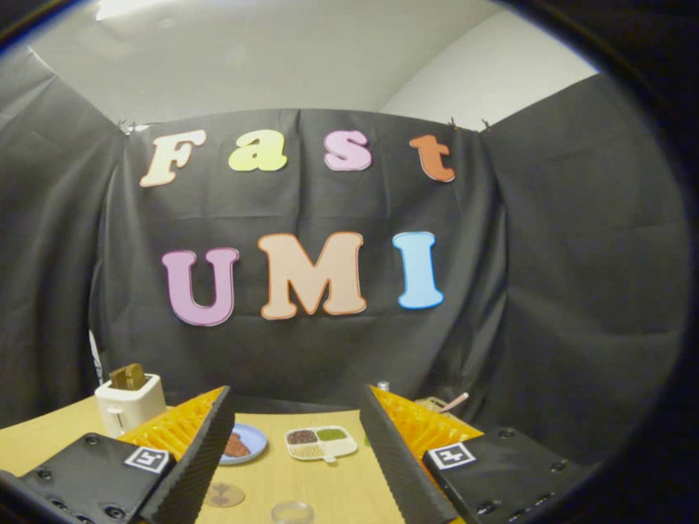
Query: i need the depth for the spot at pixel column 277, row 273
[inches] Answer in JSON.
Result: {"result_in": 32.6}
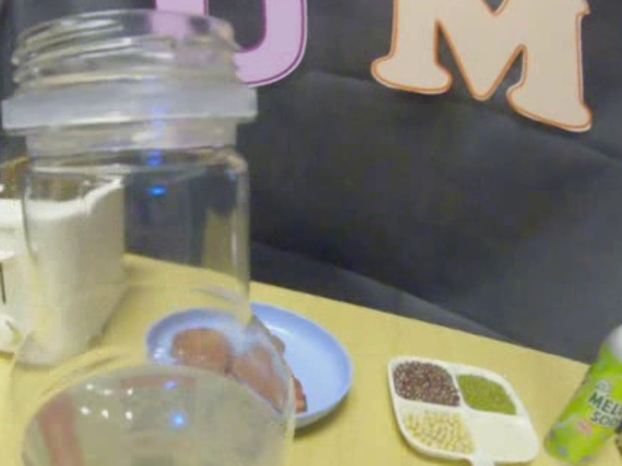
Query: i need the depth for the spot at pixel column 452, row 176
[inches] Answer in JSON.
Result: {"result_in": 26.8}
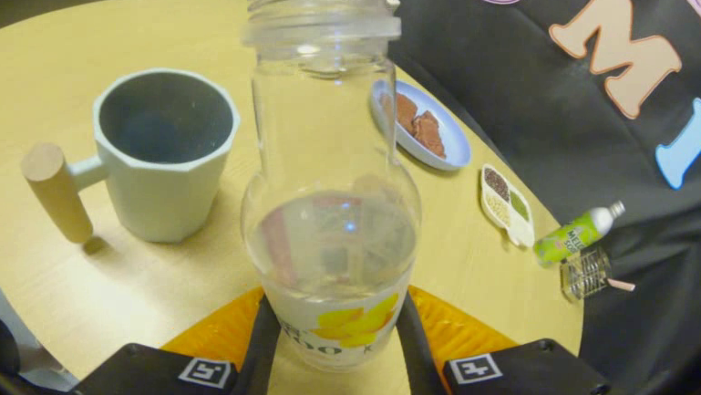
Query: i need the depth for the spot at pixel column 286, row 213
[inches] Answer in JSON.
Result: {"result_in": 3.3}
